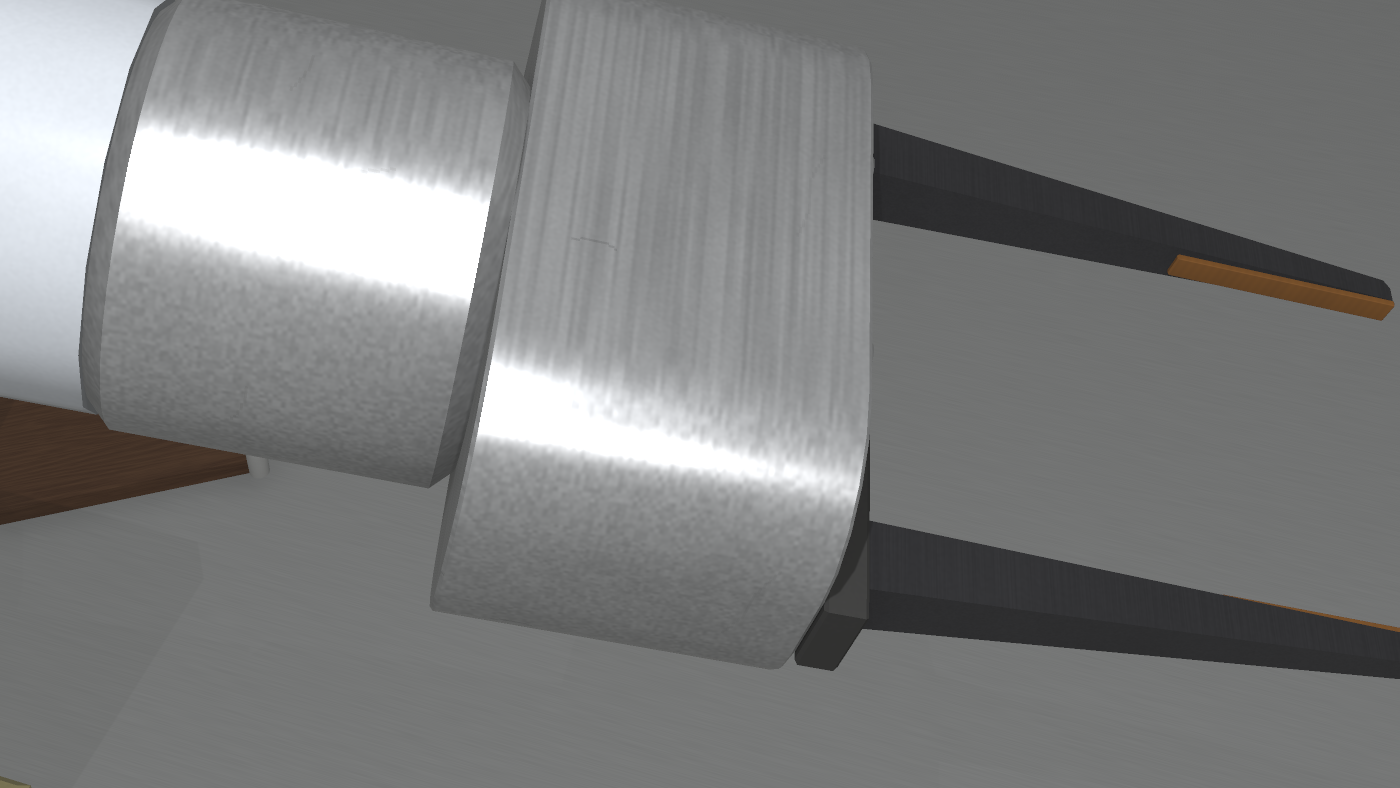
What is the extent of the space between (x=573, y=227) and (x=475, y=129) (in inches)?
0.70

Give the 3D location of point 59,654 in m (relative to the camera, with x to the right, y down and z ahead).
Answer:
(-0.517, 0.210, 1.487)

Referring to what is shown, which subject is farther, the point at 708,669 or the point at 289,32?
the point at 708,669

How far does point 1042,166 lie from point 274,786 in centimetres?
103.4

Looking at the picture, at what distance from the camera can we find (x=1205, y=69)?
6.850 feet

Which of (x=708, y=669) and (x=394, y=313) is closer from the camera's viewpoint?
(x=394, y=313)

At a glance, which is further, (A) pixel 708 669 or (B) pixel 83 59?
(A) pixel 708 669

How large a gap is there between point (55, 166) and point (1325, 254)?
5.917 ft

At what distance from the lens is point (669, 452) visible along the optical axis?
8.80 inches

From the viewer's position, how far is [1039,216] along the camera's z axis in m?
0.29

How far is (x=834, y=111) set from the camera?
0.26 meters

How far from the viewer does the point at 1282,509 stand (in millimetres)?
1637

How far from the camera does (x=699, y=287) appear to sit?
234mm

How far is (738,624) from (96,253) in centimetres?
9.3

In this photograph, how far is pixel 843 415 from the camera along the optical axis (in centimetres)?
22.9

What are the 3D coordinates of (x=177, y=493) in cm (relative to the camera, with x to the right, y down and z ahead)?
(-45.6, 8.7, 160.7)

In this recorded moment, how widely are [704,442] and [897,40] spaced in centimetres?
193.9

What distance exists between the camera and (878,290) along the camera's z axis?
5.959 feet

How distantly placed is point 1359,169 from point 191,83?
6.289 feet

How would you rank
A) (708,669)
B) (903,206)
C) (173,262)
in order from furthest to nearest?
1. (708,669)
2. (903,206)
3. (173,262)

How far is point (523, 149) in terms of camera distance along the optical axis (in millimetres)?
241

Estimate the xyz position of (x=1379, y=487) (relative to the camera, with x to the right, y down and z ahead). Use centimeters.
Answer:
(61.2, 8.4, 165.9)

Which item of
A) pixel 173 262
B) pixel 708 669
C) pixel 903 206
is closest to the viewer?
pixel 173 262
